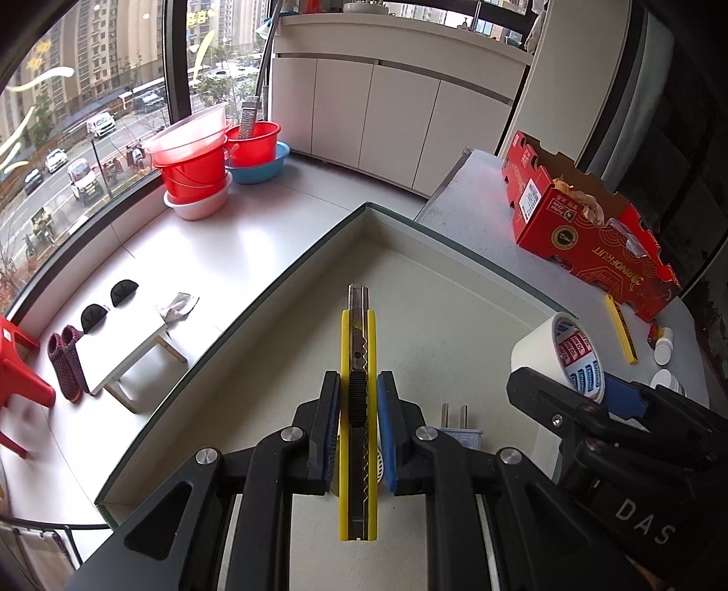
What is the depth value of pixel (181,102) in inches? Just the number. 31.0
is pixel (266,310) further away than 10 inches from cam no
How far is pixel (323,548) from where the picture was taken in inches? Just the number. 4.1
Please give distance of pixel (402,183) from pixel (424,107). Report lengths in inches. Just the number. 15.3
Please determine how far apart pixel (266,310) and pixel (323,548) are. Report lengths in inches. Just the number. 5.4
